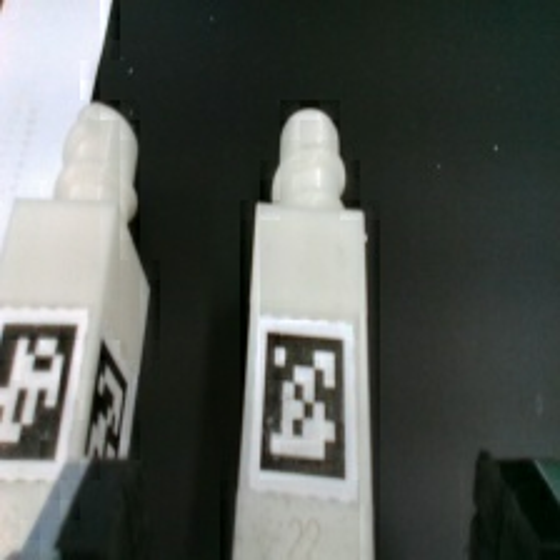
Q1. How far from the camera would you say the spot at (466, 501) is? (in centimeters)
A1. 11.9 centimeters.

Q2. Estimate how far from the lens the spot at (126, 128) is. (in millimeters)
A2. Around 131 millimeters.

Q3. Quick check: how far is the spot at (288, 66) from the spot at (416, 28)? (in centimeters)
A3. approx 5.8 centimeters

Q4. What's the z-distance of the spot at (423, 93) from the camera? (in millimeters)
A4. Close to 165 millimeters.

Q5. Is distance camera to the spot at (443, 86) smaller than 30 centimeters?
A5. Yep.

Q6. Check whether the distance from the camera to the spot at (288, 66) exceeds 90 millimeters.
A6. Yep.

